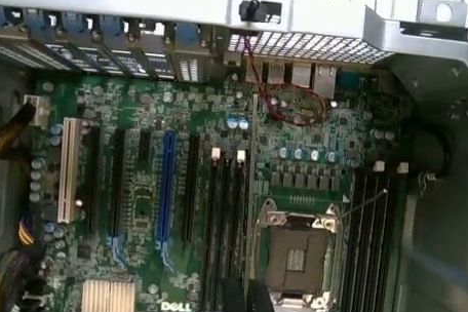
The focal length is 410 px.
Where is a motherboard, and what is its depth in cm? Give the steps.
Position in the image: (171, 188)
Edge pixels: (29, 206), (388, 198)
Apparent size = sqrt((388 - 29)^2 + (206 - 198)^2) = 359 px
Actual size: about 30.6 cm
Depth = focal length * actual size / apparent size = 410 * 30.6 / 359 = 34.9 cm
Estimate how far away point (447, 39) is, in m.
0.21
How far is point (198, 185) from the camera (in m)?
0.34
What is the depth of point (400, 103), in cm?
34.5
